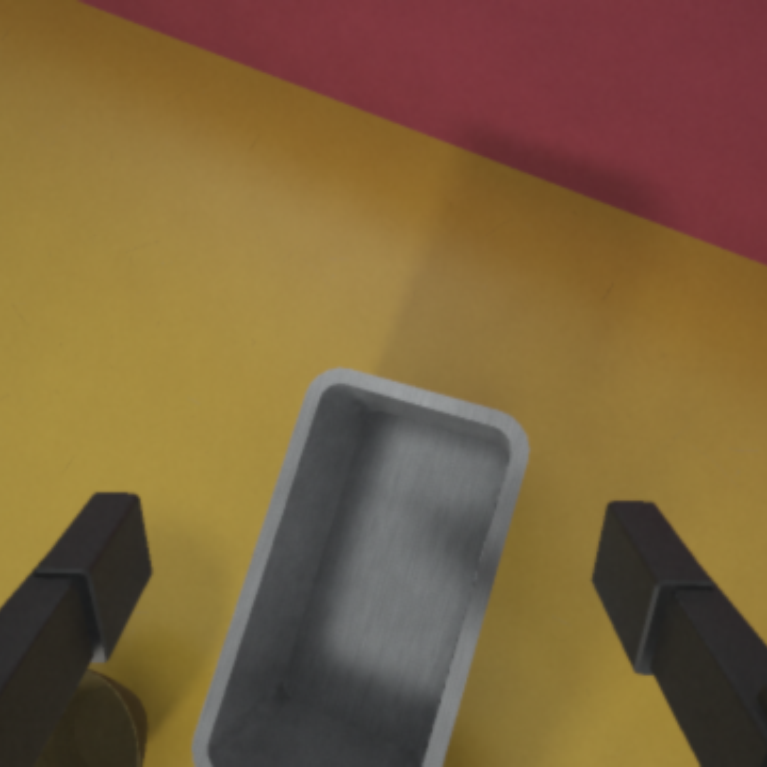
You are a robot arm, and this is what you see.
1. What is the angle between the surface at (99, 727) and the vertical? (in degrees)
90
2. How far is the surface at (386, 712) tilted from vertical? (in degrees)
90
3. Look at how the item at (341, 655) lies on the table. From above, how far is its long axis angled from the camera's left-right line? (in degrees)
72
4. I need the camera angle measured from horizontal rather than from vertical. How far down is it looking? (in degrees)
75
